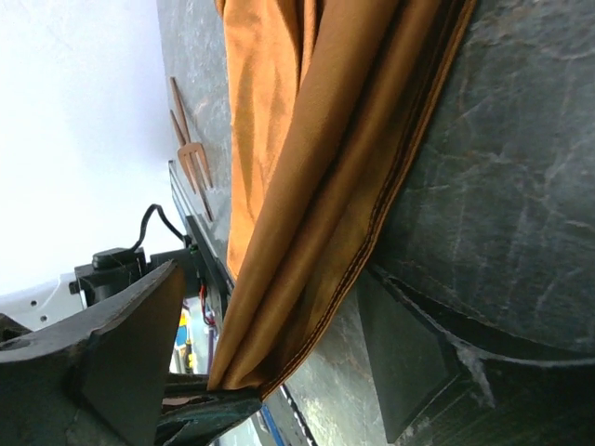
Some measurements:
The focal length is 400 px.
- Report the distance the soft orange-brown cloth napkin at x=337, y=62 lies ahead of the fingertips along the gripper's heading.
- ~1.7cm
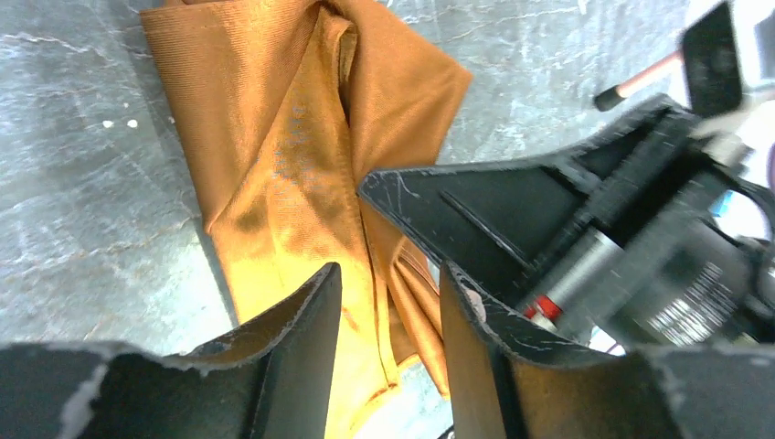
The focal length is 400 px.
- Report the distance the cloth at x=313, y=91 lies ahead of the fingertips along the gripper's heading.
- ~7.5cm
